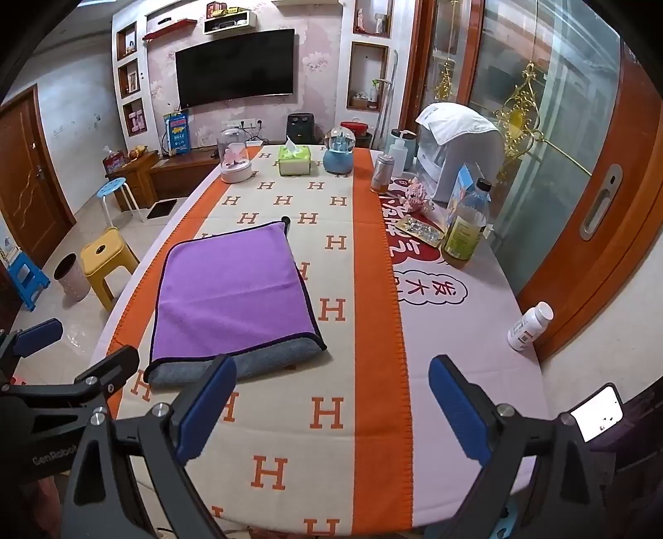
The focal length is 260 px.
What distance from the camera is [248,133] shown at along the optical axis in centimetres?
195.8

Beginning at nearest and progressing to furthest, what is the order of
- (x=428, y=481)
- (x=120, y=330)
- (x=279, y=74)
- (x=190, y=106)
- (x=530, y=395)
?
(x=428, y=481), (x=530, y=395), (x=120, y=330), (x=279, y=74), (x=190, y=106)

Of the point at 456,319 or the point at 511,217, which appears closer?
the point at 456,319

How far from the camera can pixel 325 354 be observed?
0.37 metres

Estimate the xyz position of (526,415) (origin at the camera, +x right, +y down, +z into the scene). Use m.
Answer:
(0.336, 0.226, 0.300)

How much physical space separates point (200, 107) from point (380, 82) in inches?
64.32

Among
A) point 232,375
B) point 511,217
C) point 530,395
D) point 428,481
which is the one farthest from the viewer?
point 511,217

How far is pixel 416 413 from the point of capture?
31.6 centimetres

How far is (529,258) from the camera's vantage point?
55.6 centimetres

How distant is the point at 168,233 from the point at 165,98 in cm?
227.0

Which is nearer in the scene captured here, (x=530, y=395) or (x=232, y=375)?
(x=232, y=375)

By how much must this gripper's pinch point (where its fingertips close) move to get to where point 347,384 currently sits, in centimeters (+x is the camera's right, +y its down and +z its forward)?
(1.9, 10.5, 21.4)

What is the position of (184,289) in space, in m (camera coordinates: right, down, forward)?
(-0.284, 0.007, 0.427)

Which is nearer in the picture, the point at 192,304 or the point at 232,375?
the point at 232,375

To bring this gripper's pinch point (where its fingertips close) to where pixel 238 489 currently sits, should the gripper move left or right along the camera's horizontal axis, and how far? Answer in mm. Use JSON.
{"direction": "left", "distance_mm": 123}

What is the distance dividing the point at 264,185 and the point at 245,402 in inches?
24.11

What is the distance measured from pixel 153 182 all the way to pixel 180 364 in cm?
246.6

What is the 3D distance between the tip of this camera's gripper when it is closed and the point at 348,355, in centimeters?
25.6

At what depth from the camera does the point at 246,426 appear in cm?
29.2

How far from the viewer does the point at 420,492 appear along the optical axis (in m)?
0.24

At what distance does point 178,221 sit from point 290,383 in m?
0.53

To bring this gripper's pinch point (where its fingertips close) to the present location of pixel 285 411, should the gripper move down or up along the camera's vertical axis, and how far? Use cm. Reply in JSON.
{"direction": "down", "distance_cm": 13.6}

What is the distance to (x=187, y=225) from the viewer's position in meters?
0.56

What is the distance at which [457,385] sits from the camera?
0.297 feet

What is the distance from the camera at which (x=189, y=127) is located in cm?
184.0

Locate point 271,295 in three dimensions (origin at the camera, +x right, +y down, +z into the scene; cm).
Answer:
(-10.8, 1.8, 43.4)

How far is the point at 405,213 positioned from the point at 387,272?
0.24 metres
